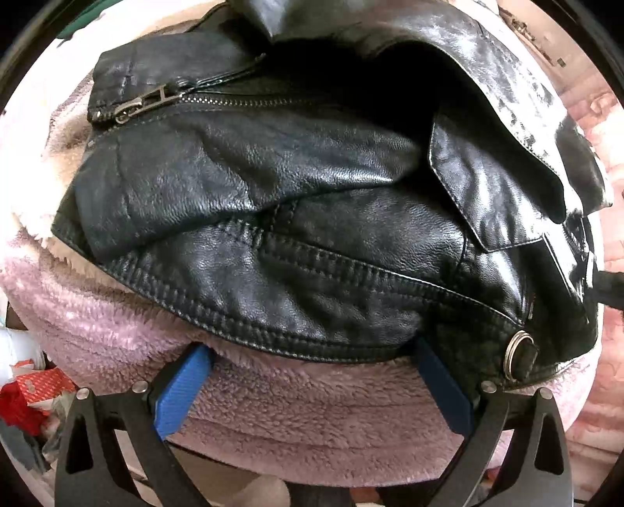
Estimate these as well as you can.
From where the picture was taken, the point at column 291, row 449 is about 0.100 m away.
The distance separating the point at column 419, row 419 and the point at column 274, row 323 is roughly 0.104 m.
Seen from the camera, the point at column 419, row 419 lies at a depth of 0.106 m.
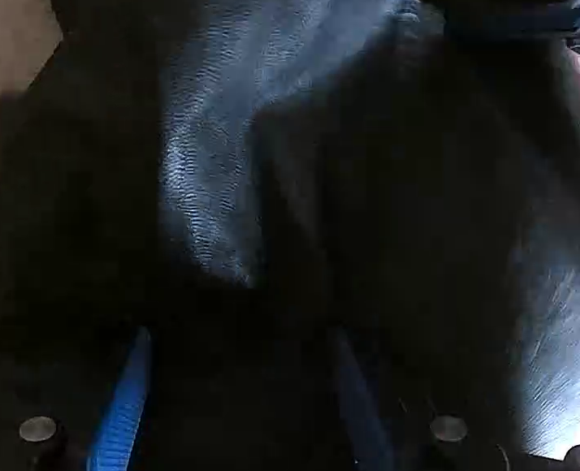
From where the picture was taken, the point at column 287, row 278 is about 0.126 m away.
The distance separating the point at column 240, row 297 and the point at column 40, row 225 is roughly 0.052 m.
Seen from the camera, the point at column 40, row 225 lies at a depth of 0.108 m.
